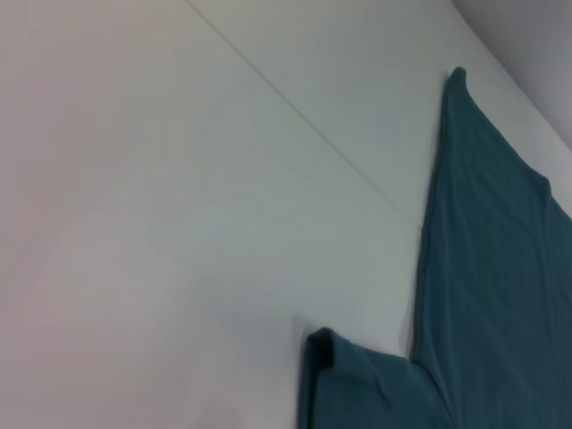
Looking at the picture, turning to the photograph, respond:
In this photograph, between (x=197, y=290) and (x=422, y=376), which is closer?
(x=197, y=290)

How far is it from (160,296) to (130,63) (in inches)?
4.52

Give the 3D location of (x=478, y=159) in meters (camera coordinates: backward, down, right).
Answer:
(-0.534, -0.057, 0.193)

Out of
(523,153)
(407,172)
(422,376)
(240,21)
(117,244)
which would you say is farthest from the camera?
(523,153)

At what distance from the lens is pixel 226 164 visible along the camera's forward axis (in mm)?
265

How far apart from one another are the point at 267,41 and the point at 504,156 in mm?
351

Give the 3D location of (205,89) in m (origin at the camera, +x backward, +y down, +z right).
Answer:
(-0.283, -0.067, -0.039)

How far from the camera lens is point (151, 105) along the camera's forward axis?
0.249 metres

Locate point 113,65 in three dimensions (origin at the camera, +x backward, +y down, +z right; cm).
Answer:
(-24.3, -6.8, -7.4)

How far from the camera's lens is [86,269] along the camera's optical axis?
0.184 meters

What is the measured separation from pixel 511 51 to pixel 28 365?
0.880 metres

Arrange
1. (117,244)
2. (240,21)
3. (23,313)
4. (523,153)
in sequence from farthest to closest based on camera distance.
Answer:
(523,153), (240,21), (117,244), (23,313)

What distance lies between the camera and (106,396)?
0.169m

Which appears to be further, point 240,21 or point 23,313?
point 240,21

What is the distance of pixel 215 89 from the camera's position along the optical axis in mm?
290

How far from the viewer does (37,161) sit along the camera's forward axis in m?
0.192

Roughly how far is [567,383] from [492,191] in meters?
0.181

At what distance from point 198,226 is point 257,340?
54 millimetres

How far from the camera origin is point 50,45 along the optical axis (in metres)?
0.223

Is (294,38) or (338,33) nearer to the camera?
(294,38)

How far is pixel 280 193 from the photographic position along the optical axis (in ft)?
0.936

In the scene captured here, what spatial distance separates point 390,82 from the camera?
482 mm

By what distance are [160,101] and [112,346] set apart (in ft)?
0.401
